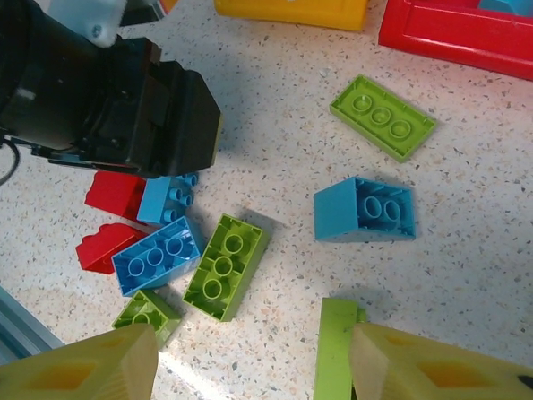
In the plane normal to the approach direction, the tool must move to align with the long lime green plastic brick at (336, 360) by 4.5 centimeters to the right and 8.0 centimeters down.
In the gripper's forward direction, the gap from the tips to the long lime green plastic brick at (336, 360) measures 6.3 centimeters.
